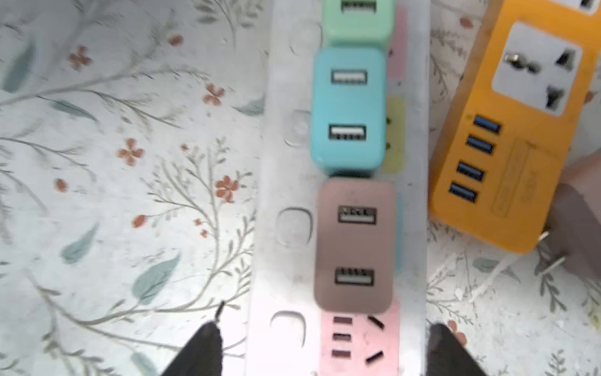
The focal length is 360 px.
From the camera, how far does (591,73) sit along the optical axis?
15.3 centimetres

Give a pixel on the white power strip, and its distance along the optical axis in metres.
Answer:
(287,269), 0.168 metres

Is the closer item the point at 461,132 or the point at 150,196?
the point at 461,132

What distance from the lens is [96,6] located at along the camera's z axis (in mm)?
214

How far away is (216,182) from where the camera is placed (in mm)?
204

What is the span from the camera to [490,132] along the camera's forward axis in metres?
0.158

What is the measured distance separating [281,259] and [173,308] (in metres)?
0.074

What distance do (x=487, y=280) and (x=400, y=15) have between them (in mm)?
132

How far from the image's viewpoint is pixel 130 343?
0.678 ft

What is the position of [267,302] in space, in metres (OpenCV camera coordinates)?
(-0.014, 0.046, 0.168)

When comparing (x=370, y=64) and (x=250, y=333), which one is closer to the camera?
(x=370, y=64)

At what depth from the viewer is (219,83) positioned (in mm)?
205

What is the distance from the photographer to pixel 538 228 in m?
0.155

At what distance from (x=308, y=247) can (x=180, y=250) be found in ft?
0.254

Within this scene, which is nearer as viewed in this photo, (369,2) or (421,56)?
(369,2)

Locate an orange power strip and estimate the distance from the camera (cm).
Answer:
(531, 75), 15.6 cm

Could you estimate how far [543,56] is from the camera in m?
0.155

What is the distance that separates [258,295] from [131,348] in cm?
8.5

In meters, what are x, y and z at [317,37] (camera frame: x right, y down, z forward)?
(0.008, -0.068, 0.168)
